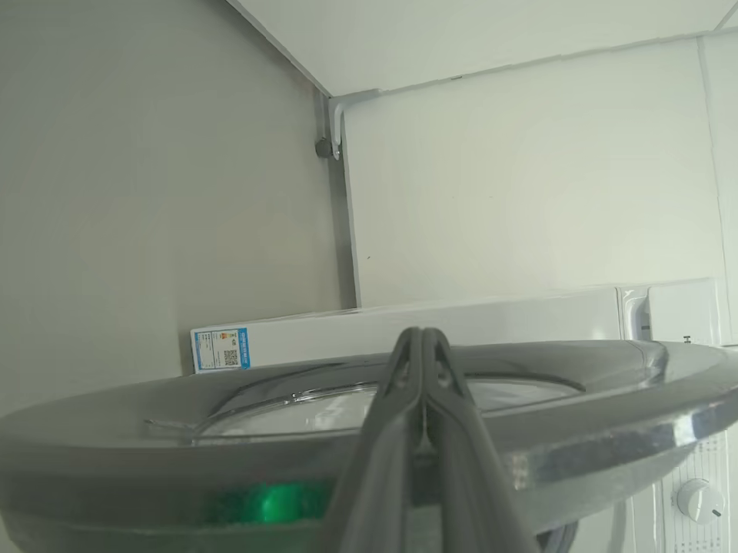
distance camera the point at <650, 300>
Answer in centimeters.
40.6 cm.
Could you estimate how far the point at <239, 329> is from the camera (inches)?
22.7 in.
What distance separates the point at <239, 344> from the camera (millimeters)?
580 mm.
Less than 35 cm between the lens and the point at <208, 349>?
No.
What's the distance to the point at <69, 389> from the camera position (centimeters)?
47.7 cm.
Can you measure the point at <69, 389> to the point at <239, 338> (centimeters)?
20.3 cm.
